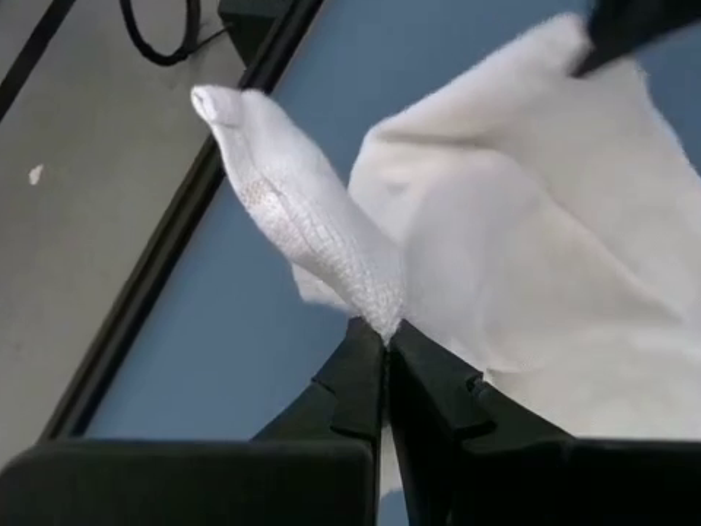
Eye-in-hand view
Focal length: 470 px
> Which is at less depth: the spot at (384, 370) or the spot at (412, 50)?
The spot at (384, 370).
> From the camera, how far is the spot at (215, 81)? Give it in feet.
4.3 ft.
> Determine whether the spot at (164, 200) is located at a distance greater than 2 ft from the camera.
Yep.
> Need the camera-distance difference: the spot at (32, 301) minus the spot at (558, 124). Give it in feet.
3.0 ft.
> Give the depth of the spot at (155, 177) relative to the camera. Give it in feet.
4.2 ft.
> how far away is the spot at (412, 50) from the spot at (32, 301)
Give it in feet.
4.2 ft.
